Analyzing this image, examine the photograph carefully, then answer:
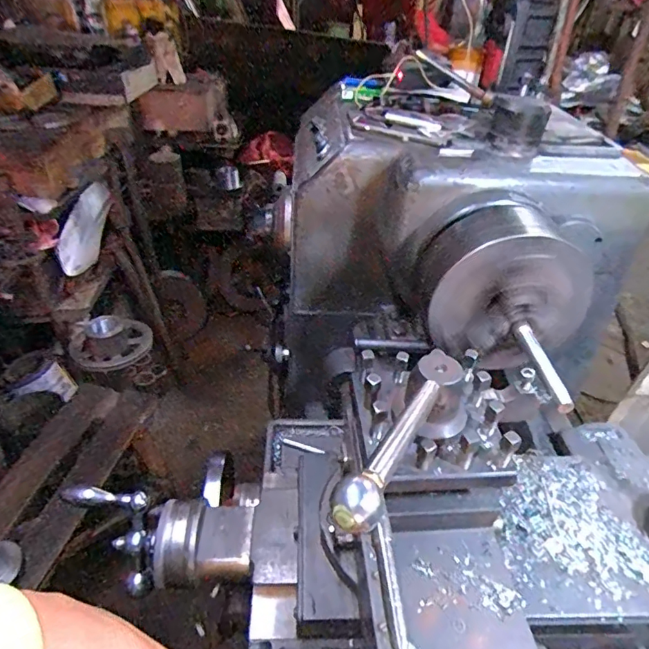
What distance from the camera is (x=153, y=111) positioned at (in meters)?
1.873

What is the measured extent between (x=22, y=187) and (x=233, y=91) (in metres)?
1.081

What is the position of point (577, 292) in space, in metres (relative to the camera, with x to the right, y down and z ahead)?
(0.333, -0.042, 0.635)

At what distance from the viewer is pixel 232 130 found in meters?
2.115

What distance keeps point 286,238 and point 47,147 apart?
862 mm

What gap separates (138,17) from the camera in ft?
6.291

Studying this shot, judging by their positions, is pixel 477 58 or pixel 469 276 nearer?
pixel 469 276

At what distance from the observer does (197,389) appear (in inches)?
76.57

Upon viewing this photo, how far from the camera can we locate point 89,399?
132.1 cm

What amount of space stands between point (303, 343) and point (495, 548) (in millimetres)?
656

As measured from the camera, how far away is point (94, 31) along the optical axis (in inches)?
66.80

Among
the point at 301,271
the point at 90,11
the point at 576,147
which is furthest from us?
the point at 90,11

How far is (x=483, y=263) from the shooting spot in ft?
2.039

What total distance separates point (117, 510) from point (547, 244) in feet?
1.969

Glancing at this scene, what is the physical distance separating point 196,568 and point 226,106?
197.7 centimetres

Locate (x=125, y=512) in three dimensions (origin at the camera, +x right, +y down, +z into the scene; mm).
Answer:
(-225, 212, 547)

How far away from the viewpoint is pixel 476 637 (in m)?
0.390

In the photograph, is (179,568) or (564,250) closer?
(179,568)

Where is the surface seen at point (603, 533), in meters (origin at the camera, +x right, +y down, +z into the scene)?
(0.308, 0.230, 0.533)

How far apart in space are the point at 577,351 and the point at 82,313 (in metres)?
1.560

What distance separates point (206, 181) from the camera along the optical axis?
2.041 metres

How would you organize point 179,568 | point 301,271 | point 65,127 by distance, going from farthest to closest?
point 65,127 → point 301,271 → point 179,568

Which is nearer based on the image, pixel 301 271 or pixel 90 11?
pixel 301 271
